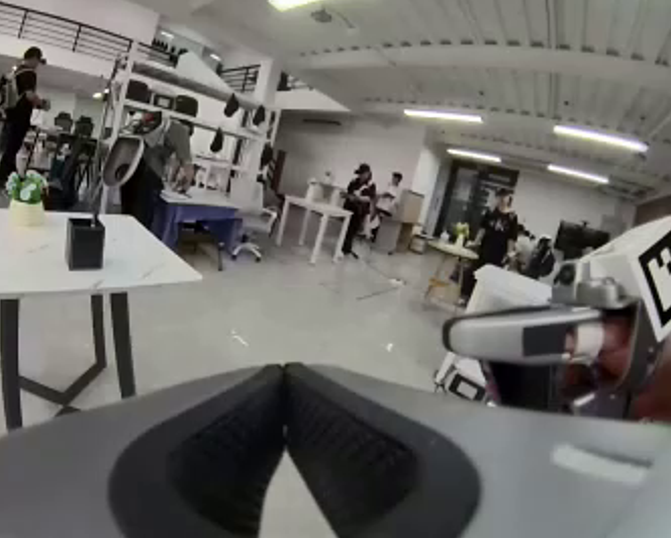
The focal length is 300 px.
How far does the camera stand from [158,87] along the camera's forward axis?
2345 millimetres

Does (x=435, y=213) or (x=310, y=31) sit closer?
(x=310, y=31)

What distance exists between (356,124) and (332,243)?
232.8 centimetres

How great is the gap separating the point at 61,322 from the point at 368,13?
3703 mm

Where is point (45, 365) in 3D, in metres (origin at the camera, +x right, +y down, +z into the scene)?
(-1.312, 0.520, 1.024)

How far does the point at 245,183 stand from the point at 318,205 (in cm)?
100.2

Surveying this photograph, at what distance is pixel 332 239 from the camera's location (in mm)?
5657

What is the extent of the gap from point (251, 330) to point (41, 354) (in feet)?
4.27

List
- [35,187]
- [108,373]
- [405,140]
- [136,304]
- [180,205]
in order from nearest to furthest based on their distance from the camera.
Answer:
[35,187] < [108,373] < [136,304] < [180,205] < [405,140]

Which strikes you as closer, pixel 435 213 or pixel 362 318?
pixel 362 318

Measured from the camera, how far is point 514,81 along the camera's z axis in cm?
321.7

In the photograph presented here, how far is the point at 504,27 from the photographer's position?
2.19 m

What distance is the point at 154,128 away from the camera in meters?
1.90

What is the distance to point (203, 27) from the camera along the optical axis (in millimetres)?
2697

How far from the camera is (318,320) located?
2.56m

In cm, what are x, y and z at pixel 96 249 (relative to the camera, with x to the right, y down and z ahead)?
(-59.4, -3.0, 61.5)

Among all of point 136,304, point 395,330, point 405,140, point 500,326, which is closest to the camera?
point 500,326

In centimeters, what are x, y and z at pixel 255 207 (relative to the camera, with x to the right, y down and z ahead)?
(-96.7, -75.0, 357.4)

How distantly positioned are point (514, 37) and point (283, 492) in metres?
3.80

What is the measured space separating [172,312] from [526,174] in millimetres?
6545

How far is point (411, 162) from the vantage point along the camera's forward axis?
5360 mm

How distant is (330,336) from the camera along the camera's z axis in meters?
2.37

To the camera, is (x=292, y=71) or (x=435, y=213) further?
(x=435, y=213)
